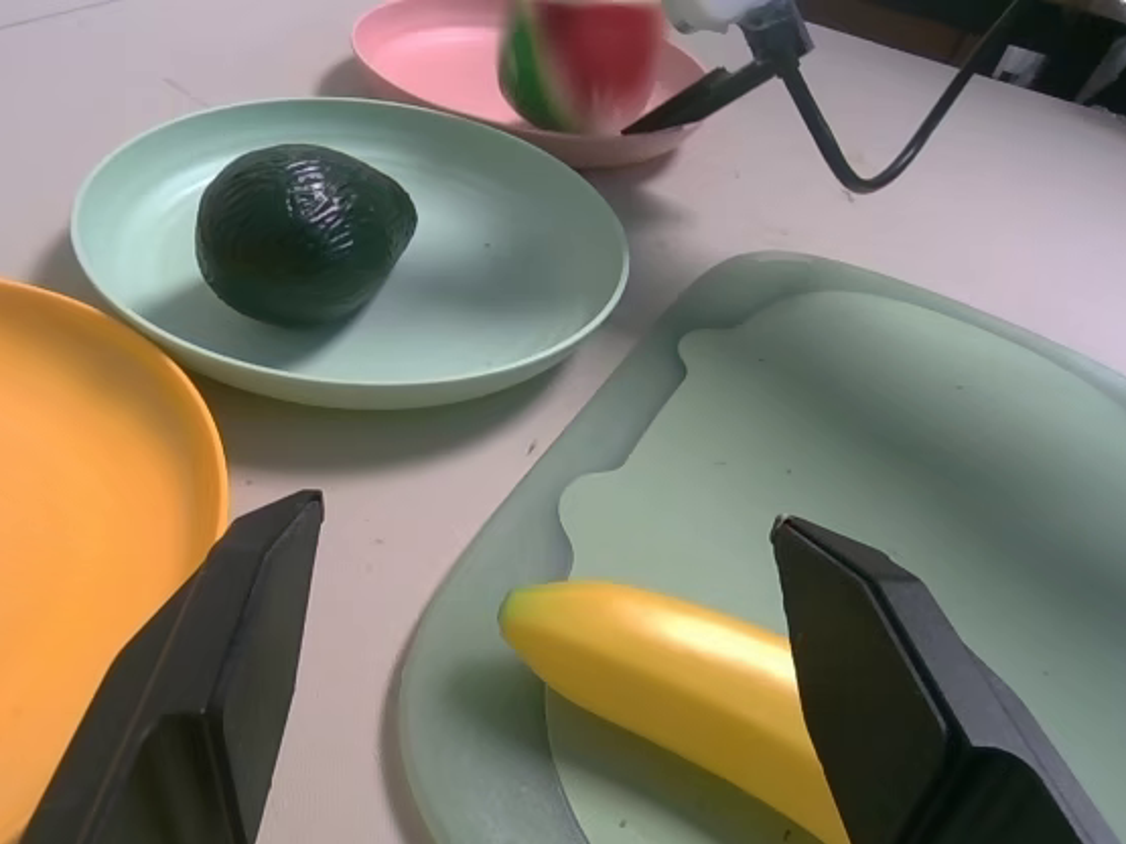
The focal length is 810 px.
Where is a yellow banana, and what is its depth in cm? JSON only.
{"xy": [674, 670], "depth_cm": 16.6}
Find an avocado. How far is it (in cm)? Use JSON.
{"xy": [305, 228], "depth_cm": 24.5}
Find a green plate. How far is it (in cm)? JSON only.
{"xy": [512, 268], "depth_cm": 32.0}
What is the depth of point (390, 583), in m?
0.21
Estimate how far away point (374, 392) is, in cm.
22.9
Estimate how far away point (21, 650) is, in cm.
18.4
